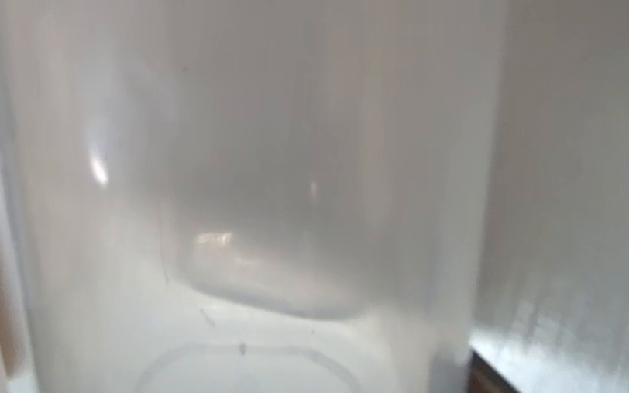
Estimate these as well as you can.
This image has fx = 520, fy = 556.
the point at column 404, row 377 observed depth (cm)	15
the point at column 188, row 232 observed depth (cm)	14
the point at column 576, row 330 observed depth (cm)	14
